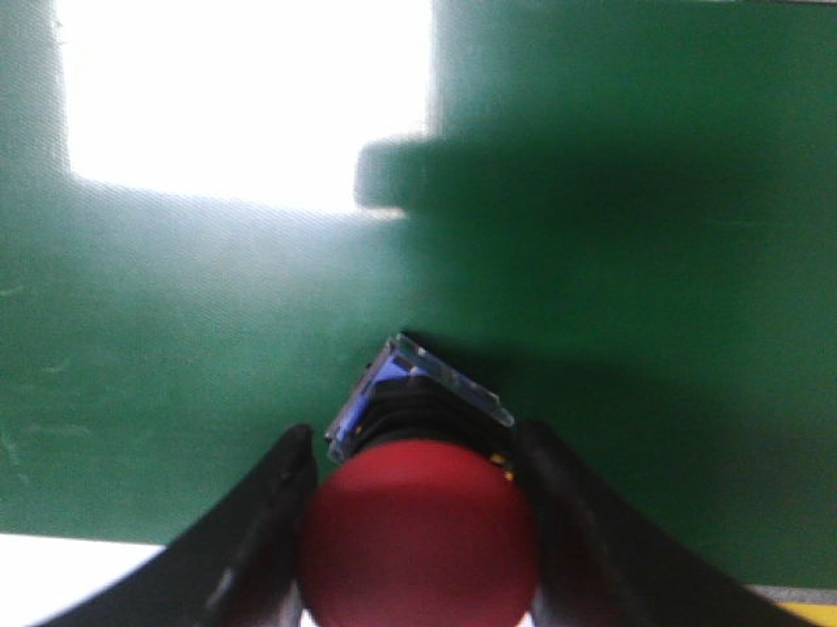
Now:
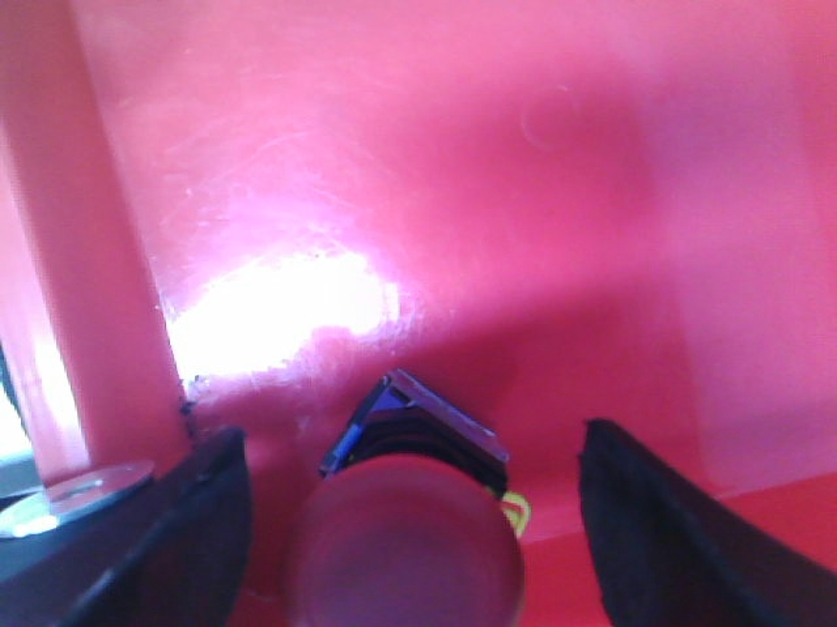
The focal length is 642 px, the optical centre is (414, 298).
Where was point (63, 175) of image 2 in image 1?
out of view
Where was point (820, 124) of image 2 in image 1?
out of view
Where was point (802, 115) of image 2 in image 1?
out of view
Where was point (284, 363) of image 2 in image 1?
out of view
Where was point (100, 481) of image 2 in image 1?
out of view
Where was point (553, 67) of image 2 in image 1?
out of view
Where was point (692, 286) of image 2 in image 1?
out of view
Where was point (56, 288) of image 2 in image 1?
out of view
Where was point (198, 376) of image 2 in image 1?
out of view
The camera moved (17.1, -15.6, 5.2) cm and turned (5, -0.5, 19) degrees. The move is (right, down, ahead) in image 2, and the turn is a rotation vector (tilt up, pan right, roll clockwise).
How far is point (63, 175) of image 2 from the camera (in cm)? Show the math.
In image 1: out of view, so can't triangulate
Depth by eye ≈ 15.1 cm
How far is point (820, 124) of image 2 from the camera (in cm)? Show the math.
In image 1: out of view, so can't triangulate
Depth by eye ≈ 16.9 cm
